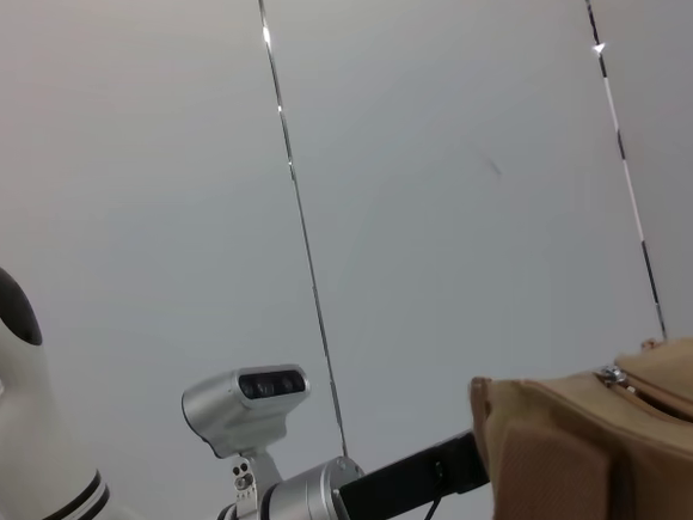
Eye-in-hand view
the surface at (69, 294) observed depth = 746 mm.
the surface at (648, 30) distance to camera = 857 mm.
distance the surface at (648, 30) to the surface at (69, 294) = 713 mm.
farther from viewpoint the surface at (120, 314) vs the surface at (625, 187) = The surface at (625, 187).
d(the surface at (486, 164), the surface at (625, 187)) = 174 mm.
camera-to-surface at (486, 164) distance = 855 mm.
depth at the surface at (500, 175) = 856 mm.
